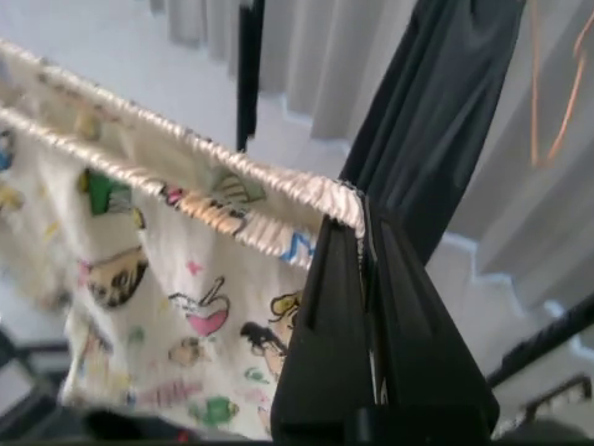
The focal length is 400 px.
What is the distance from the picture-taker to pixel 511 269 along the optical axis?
4.162 ft

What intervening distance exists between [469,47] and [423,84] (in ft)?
0.459

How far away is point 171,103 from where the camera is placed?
1.684 metres

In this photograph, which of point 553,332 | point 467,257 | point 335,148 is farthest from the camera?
point 335,148

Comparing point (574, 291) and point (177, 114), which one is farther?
point (177, 114)

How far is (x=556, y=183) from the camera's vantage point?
101.3cm

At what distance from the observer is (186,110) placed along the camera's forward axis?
1.664 metres

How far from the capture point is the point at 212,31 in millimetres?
1817

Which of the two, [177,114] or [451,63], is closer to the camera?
[451,63]

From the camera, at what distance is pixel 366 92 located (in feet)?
4.651

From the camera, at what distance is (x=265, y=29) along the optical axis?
159.7 centimetres

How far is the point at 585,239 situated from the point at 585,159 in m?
0.228

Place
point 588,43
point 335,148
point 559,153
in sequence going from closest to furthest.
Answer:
1. point 588,43
2. point 559,153
3. point 335,148

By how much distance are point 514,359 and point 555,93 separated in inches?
27.15

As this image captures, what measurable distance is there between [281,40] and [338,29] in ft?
1.052

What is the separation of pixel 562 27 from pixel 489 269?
0.739 metres

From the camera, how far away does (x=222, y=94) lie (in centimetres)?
176.9

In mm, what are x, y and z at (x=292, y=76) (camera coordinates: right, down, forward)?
(-15, -594, 1624)

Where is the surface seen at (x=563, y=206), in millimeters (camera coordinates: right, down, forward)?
(726, -46, 1036)

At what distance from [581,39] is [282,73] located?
1113mm

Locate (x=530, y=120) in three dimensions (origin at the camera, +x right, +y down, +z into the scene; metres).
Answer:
(0.618, -0.271, 1.015)

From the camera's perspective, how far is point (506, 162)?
1.120 m

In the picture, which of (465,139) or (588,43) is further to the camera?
(588,43)
